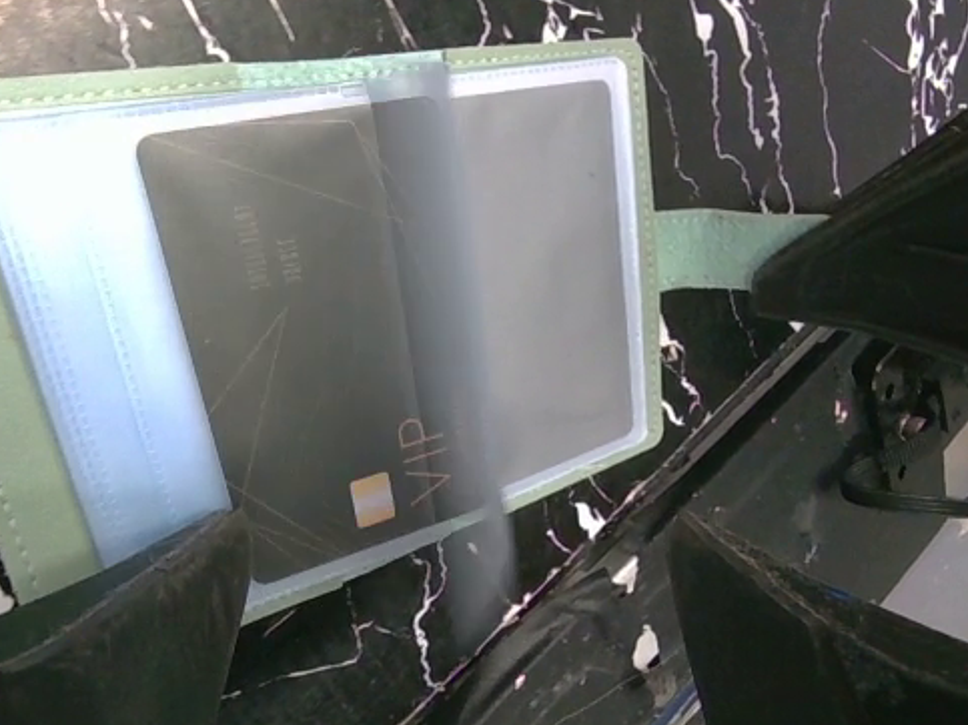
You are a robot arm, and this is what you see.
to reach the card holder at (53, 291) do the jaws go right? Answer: Nope
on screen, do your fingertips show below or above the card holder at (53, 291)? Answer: Below
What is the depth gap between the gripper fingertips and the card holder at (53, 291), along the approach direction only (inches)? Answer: 0.7 inches
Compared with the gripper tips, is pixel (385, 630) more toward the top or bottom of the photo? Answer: Bottom
